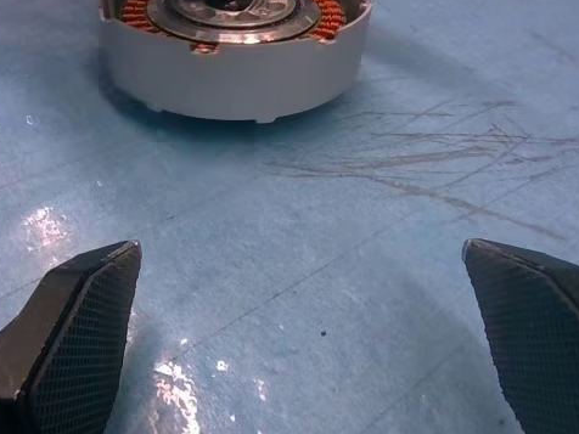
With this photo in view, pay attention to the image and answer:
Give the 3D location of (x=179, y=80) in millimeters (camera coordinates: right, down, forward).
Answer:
(-34, -41, 143)

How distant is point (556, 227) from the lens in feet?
0.492

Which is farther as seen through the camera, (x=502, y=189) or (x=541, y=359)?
(x=502, y=189)

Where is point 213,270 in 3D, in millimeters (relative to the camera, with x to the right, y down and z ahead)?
(-20, 14, 124)

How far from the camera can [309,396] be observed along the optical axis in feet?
0.349

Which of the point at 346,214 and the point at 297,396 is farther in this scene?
the point at 346,214

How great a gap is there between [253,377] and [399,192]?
2.93 inches

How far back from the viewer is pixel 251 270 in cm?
12.5

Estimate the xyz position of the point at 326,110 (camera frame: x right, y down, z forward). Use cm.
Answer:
(1.3, -3.9, 17.5)

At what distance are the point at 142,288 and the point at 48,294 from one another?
48 millimetres

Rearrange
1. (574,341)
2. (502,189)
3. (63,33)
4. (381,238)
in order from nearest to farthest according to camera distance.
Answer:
(574,341), (381,238), (502,189), (63,33)

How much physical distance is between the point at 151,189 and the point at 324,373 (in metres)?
0.071

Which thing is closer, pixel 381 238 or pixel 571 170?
pixel 381 238

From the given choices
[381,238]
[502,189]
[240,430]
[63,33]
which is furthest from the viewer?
[63,33]

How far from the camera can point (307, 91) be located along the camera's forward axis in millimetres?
153

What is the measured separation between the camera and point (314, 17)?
16.0 centimetres

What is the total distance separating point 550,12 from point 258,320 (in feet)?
0.766

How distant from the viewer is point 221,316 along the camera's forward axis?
11.6 centimetres

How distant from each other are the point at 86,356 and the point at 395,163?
0.384 feet

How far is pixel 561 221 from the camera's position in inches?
5.97

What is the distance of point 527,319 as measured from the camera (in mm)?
83

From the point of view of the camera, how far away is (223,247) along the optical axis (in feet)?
0.423

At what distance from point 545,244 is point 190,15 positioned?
0.130 m
